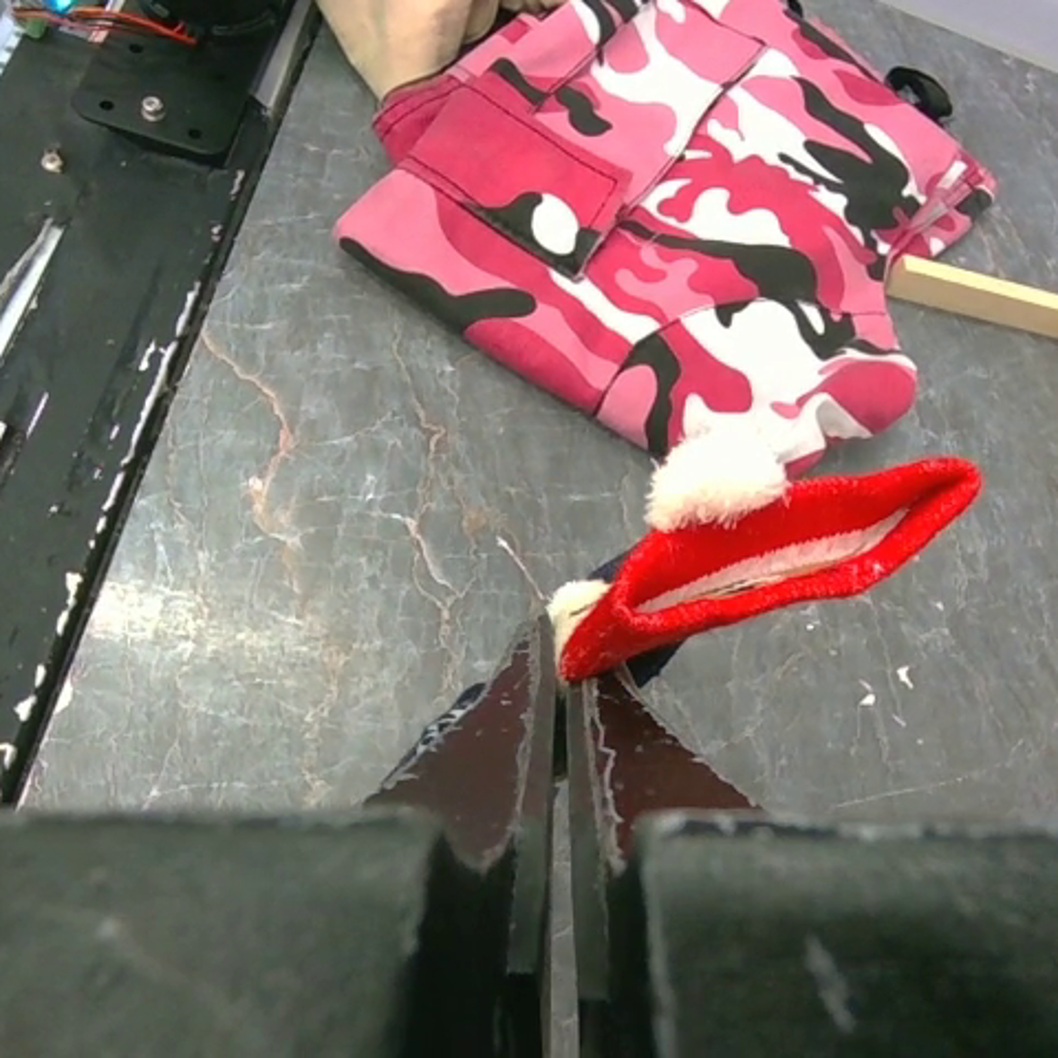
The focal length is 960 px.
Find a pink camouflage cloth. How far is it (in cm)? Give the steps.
Location: (653, 199)
Opposite edges: (451, 68), (893, 333)
Size in the image = sqrt((893 - 451)**2 + (333 - 68)**2) = 515 px
Physical size ~ 26.3 cm
Distance from the camera = focal length * physical size / size in the image = 960 * 26.3 / 515 = 49.0 cm
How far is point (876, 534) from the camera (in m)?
0.133
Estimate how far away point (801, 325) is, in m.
0.487
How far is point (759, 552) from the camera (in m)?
0.120
